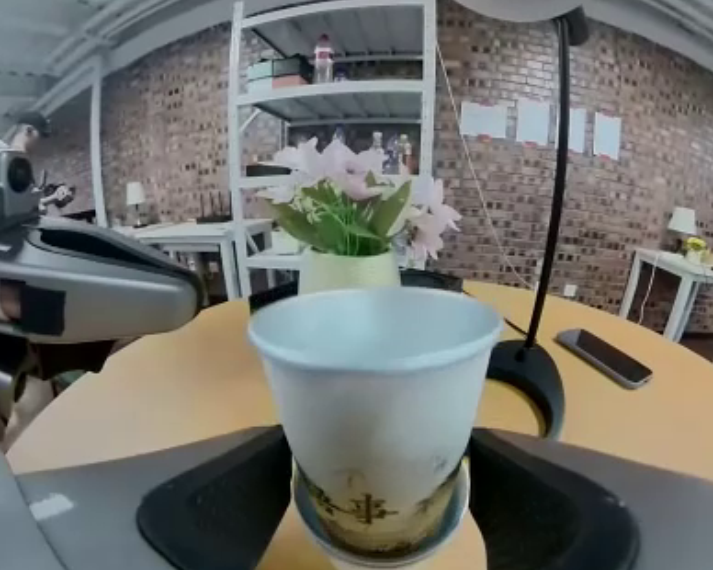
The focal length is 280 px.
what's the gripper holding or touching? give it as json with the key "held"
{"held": "paper cup"}
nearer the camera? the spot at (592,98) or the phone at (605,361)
The phone at (605,361).
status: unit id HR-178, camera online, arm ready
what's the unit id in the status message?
the unit id is HR-178.
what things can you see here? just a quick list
paper cup, flowers in a vase, phone, lamps, shelves, bottles, papers on a brick wall
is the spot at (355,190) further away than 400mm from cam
No.
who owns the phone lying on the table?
the photo can't tell me who owns the phone.
